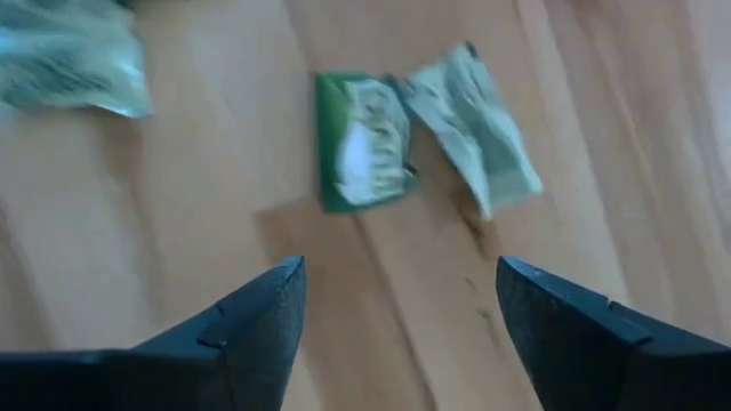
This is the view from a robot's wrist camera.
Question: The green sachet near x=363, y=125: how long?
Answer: 49 mm.

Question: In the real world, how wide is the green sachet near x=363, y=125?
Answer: 33 mm.

